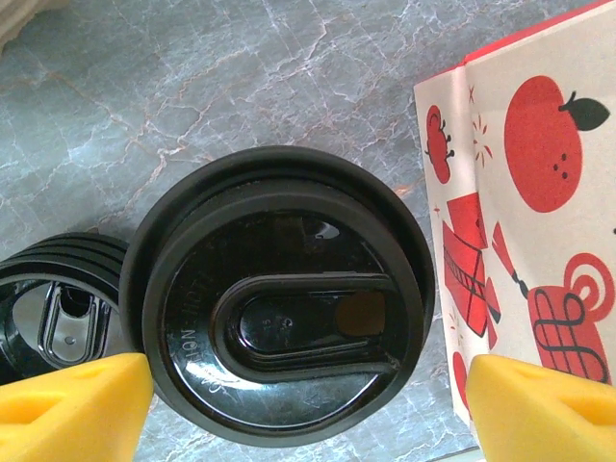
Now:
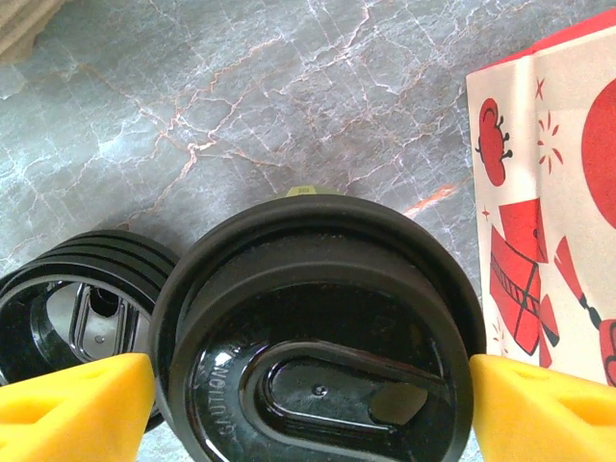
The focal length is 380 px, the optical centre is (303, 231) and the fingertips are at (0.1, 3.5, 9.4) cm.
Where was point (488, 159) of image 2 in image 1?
[435, 159]
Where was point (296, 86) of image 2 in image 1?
[261, 94]
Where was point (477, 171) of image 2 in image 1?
[428, 172]
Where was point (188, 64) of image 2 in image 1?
[157, 73]
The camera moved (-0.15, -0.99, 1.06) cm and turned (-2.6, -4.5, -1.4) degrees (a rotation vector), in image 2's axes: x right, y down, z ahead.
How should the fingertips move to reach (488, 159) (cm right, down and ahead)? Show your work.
Same point in image 1: (435, 159)
Lens distortion: small
Corrected for the turn = (435, 159) rotated by (2.6, 4.5, 1.4) degrees = (473, 142)
Shift in y = 142 − 159 = -17 px
Pixels from centre = 142 − 231 = -89 px
Depth = (focal length × move down − pixels from centre × move ahead) / shift = (380 × (-0.99) − (-89) × 1.06) / (-17) = (-376.2 − (-94.34)) / (-17) = -281.86 / (-17) = 16.6 cm
Right of the camera = (x − centre x) × depth / focal length = (488 − 303) × 16.6 / 380 = 8.1 cm
Down from the camera = (y − centre y) × depth / focal length = (159 − 231) × 16.6 / 380 = -3.1 cm
From the fingertips = (right, down, depth) − fingertips = (8.1, -3.1, 16.6) − (0.1, 3.5, 9.4) = (8.0, -6.6, 7.2) cm
Between the fingers? no
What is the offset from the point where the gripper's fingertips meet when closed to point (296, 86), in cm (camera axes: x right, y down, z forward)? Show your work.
Same point in image 1: (261, 94)
Lens distortion: small
Corrected for the turn = (261, 94) rotated by (2.6, 4.5, 1.4) degrees = (294, 74)
Shift in y = 74 − 86 = -12 px
Pixels from centre = 74 − 231 = -157 px
Depth = (focal length × move down − pixels from centre × move ahead) / shift = (380 × (-0.99) − (-157) × 1.06) / (-12) = (-376.2 − (-166.42)) / (-12) = -209.78 / (-12) = 17.5 cm
Right of the camera = (x − centre x) × depth / focal length = (296 − 303) × 17.5 / 380 = -0.3 cm
Down from the camera = (y − centre y) × depth / focal length = (86 − 231) × 17.5 / 380 = -6.7 cm
From the fingertips = (right, down, depth) − fingertips = (-0.3, -6.7, 17.5) − (0.1, 3.5, 9.4) = (-0.4, -10.2, 8.1) cm
Between the fingers? no
